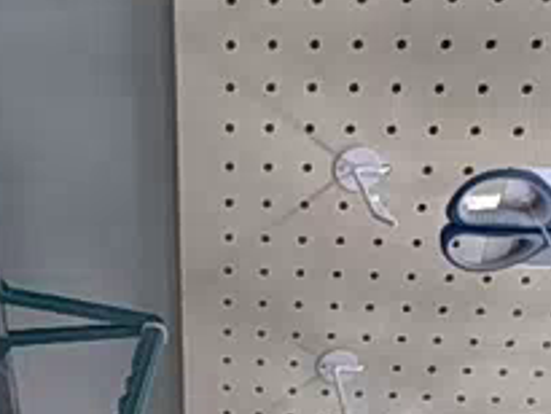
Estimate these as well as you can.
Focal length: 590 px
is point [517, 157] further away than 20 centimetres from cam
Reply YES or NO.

YES

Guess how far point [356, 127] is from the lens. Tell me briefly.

Along the camera's viewing axis, point [356, 127] is 44.0 centimetres out.

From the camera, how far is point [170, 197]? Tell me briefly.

The camera depth at point [170, 197] is 48.8 centimetres.

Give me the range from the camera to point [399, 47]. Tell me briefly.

Along the camera's viewing axis, point [399, 47] is 42.6 centimetres out.

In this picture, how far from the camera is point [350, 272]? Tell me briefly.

Point [350, 272] has a depth from the camera of 47.8 centimetres.

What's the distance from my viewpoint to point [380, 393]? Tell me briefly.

The distance from the camera to point [380, 393] is 51.7 centimetres.

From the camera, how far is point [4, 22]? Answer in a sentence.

The distance from the camera to point [4, 22] comes out to 43.9 centimetres.

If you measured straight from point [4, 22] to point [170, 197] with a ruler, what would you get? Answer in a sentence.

Taking depth into account, point [4, 22] and point [170, 197] are 18.9 centimetres apart.

